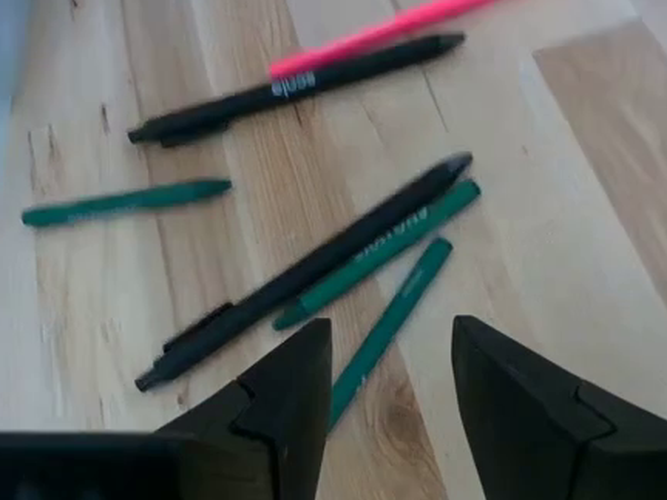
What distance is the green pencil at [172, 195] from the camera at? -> About 7.8 inches
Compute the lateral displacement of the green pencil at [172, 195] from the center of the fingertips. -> Left 3.2 inches
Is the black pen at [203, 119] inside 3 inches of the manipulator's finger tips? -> No
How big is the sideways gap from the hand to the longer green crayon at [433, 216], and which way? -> Right 0.8 inches
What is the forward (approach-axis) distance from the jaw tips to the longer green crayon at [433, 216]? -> About 3.0 inches
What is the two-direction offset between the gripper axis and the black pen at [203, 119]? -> Left 2.8 inches / up 1.5 inches
